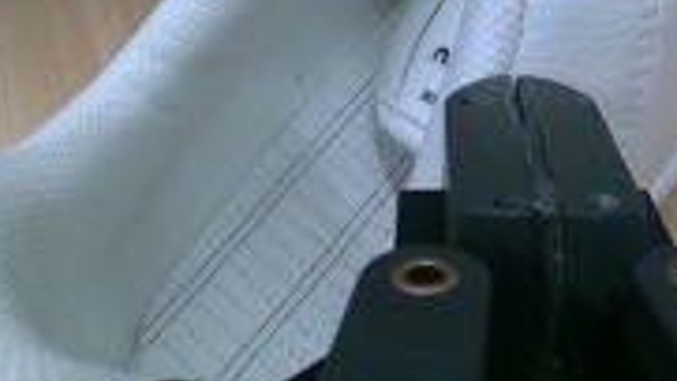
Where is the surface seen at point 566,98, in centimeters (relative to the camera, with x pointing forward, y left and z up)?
(10.4, -3.0, 1.2)

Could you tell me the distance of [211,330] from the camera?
0.180m

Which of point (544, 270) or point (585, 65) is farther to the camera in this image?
point (585, 65)

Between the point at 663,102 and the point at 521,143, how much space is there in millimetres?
67

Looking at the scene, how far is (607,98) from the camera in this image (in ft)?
0.431

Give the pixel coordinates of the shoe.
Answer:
(405, 31)

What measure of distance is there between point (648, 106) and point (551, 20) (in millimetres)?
30

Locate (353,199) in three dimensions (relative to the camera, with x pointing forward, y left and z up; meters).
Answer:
(0.177, -0.004, -0.002)

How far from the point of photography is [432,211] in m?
0.088

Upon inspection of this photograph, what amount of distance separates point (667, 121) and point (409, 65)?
52mm

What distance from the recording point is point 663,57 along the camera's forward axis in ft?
0.441

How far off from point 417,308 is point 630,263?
23mm

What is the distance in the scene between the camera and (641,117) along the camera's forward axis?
140mm

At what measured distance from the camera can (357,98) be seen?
17.7 centimetres

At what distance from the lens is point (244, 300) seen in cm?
17.9

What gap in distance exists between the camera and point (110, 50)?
251 mm
